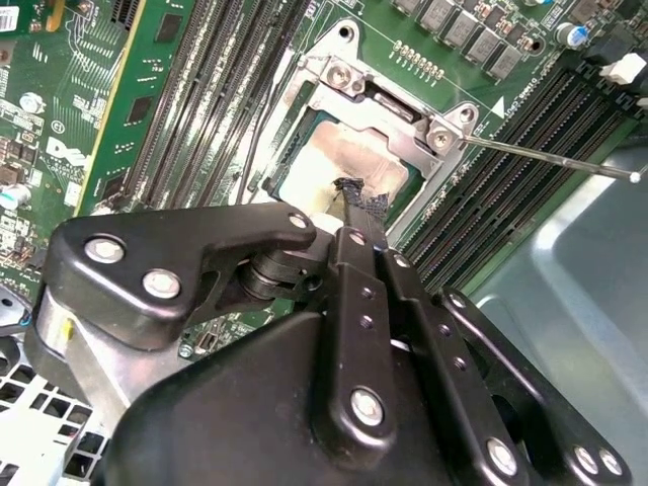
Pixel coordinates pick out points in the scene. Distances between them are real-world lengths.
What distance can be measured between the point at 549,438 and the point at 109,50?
0.180 m

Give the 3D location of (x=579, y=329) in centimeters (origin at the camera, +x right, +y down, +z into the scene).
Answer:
(9.5, 3.3, 14.7)

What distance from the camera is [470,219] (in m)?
0.179

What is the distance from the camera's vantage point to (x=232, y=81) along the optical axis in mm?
149

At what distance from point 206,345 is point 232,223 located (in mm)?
134

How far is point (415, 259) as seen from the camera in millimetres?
191

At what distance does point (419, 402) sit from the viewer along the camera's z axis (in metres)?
0.079

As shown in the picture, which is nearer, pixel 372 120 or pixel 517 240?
pixel 372 120

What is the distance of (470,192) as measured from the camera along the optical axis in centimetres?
17.2

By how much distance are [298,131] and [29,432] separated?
221 millimetres

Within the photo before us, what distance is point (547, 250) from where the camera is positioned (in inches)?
7.01

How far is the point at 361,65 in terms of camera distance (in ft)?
0.480

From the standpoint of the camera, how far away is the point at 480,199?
0.174 m

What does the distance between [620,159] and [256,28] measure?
15.3 cm

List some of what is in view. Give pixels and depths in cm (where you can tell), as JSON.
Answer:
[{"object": "thin wire locking lever", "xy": [552, 160]}, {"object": "chip", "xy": [310, 163], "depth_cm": 16.0}]

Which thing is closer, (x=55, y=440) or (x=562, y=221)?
(x=562, y=221)

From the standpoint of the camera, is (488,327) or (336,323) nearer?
(336,323)

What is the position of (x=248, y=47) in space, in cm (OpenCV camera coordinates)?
(-2.6, -7.0, 14.3)
